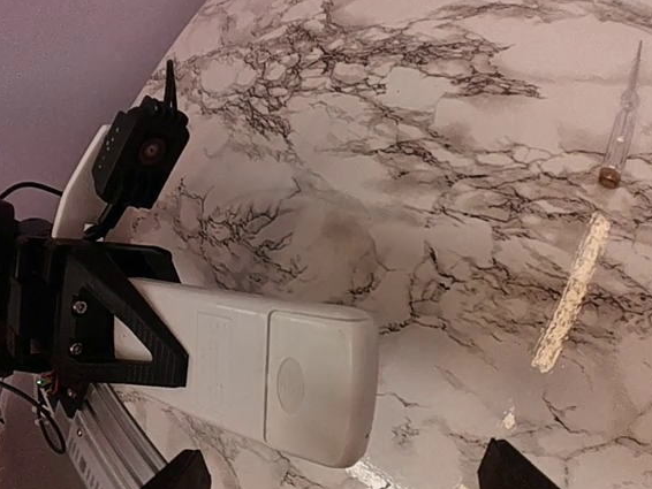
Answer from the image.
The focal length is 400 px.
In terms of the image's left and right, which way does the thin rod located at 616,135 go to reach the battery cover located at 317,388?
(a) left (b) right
(a)
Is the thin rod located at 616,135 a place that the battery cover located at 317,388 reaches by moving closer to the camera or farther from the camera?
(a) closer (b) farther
(b)
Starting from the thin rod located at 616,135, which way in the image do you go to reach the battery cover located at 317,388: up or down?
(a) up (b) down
(b)
